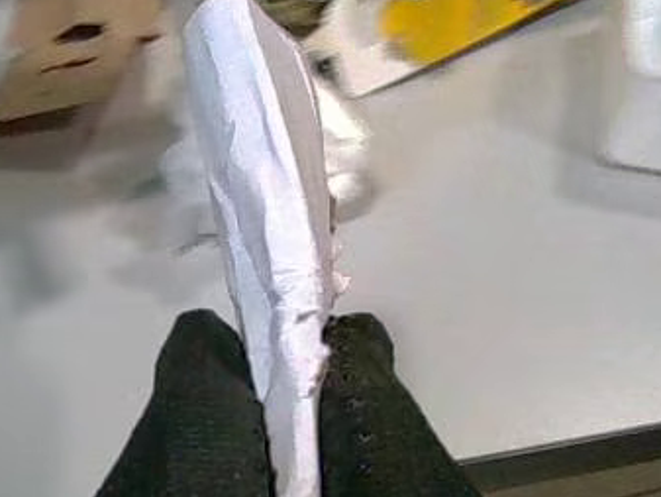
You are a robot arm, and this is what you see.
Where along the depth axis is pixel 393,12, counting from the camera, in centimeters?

It's 26.8cm away.

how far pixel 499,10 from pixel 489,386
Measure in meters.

Estimated: 0.160m.

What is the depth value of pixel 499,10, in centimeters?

It's 29.9cm away.

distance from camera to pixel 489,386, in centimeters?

Its depth is about 19.1cm.

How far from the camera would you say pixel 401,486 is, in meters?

Approximately 0.064m.

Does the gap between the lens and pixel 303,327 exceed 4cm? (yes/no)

yes

